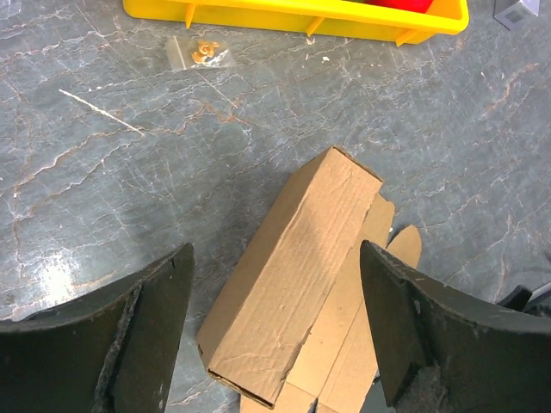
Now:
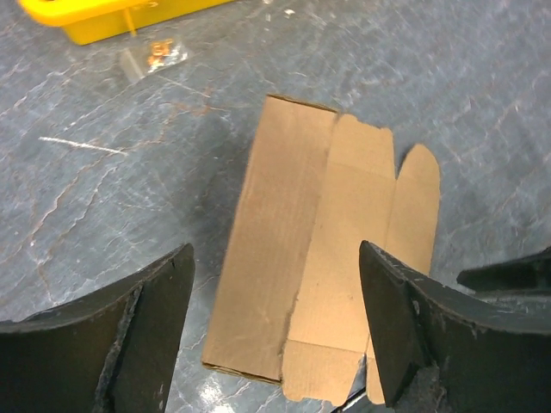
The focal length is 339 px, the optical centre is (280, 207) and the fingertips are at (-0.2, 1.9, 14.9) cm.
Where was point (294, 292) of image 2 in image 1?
[308, 325]
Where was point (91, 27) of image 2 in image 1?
[148, 5]
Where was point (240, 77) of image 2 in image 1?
[269, 100]
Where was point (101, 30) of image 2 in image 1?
[155, 10]
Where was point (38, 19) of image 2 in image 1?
out of view
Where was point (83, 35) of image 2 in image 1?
[137, 9]
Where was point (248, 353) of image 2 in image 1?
[253, 371]
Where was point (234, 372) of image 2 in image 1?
[234, 387]
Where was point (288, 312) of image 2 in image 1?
[299, 343]
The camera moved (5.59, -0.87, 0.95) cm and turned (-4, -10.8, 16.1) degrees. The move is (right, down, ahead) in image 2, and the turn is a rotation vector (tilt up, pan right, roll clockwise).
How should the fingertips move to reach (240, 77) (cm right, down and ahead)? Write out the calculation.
Match in image 1: (269, 100)
Lens distortion: small
Without the rotation = (269, 100) rotated by (4, 10.8, -16.1) degrees = (299, 72)
Parallax in x = 299 - 240 = 59 px
Pixels from centre = 299 - 280 = 19 px
Depth = (focal length * move right - pixels from centre * move ahead) / parallax = (339 * 5.59 - 19 * 0.95) / 59 = (1895.01 - 18.05) / 59 = 1876.96 / 59 = 31.8 cm
Right of the camera = (x - centre x) * depth / focal length = (240 - 280) * 31.8 / 339 = -3.8 cm
Down from the camera = (y - centre y) * depth / focal length = (77 - 207) * 31.8 / 339 = -12.2 cm
Offset = (right, down, depth) - fingertips = (-3.8, -12.2, 31.8) - (-0.2, 1.9, 14.9) = (-3.6, -14.1, 16.9) cm
Between the fingers? no
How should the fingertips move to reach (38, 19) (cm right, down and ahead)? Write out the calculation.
Match in image 1: out of view, so can't triangulate
Depth by eye: about 23.3 cm
Right of the camera: about -16.9 cm
Down from the camera: about -13.1 cm
Offset = (right, down, depth) - fingertips = (-16.9, -13.1, 23.3) - (-0.2, 1.9, 14.9) = (-16.7, -15.0, 8.4) cm
Between the fingers? no
